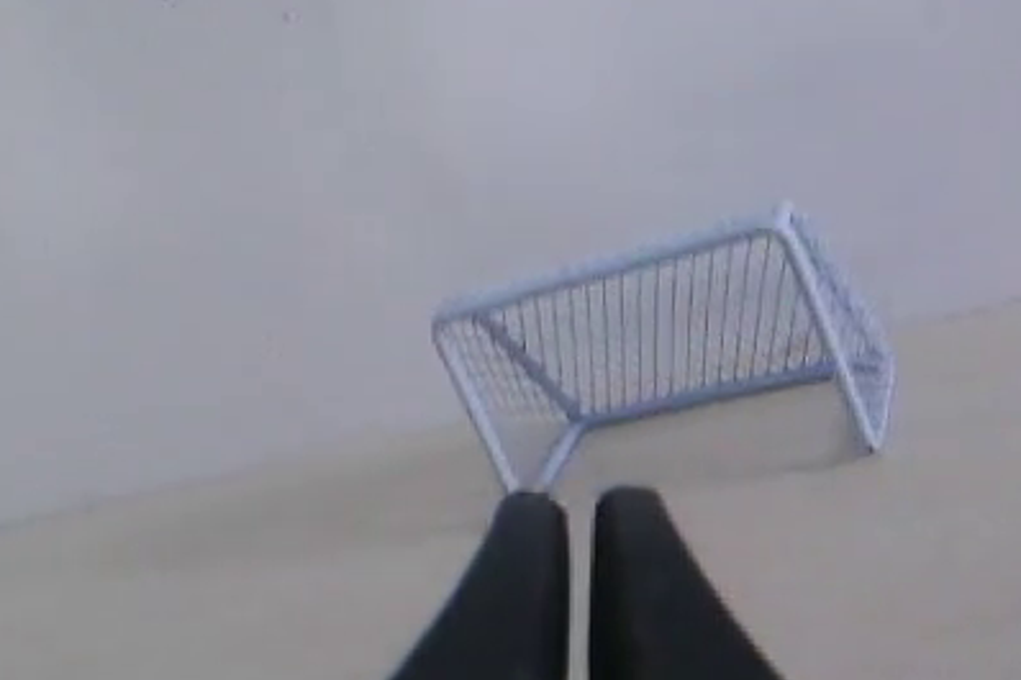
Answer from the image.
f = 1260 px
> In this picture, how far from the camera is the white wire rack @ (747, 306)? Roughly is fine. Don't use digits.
Seventy-two centimetres
